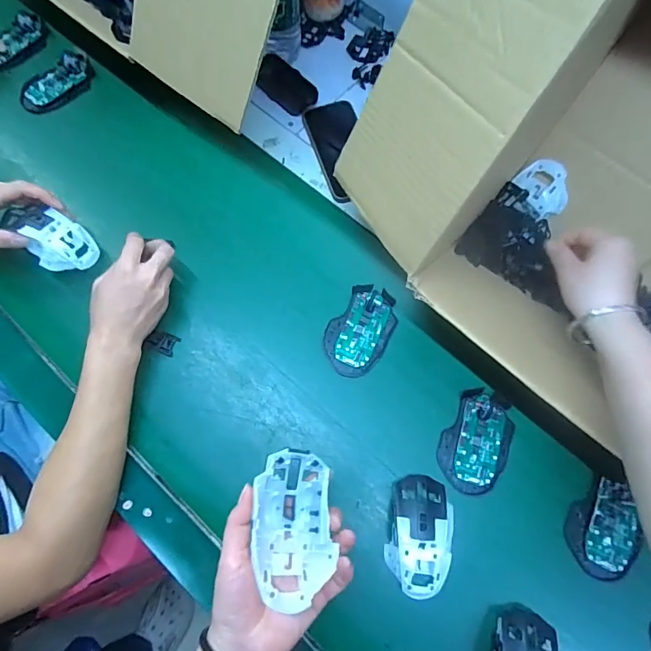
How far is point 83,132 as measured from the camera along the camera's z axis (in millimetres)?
659

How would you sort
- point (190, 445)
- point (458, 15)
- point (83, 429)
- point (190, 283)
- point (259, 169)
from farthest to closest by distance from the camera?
point (259, 169) > point (190, 283) > point (190, 445) > point (83, 429) > point (458, 15)

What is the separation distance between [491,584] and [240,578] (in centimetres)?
31.0

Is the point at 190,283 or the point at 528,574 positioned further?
the point at 190,283

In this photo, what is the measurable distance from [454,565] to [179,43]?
681mm

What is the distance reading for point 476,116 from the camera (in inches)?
14.44

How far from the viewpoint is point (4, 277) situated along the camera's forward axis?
0.565 m

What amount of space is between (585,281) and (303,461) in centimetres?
30.1

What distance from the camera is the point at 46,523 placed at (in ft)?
1.405

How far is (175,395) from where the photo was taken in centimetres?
52.6

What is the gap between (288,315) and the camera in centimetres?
56.9

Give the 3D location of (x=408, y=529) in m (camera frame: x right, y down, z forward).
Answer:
(0.084, 0.206, 0.447)

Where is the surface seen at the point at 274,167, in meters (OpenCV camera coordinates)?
(-0.073, -0.227, 0.634)

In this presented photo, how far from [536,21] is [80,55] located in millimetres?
677

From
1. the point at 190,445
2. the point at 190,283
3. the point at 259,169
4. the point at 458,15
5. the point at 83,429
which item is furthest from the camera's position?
the point at 259,169

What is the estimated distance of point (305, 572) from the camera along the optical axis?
353mm

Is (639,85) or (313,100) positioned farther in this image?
(313,100)

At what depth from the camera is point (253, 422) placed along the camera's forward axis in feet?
1.702

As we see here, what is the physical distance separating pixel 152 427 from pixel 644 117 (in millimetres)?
643

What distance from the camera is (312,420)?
0.520 metres

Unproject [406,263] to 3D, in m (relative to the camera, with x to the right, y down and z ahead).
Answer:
(0.081, -0.062, 0.442)

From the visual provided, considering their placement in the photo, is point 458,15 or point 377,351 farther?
point 377,351

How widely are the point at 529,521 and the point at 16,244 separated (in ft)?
2.239
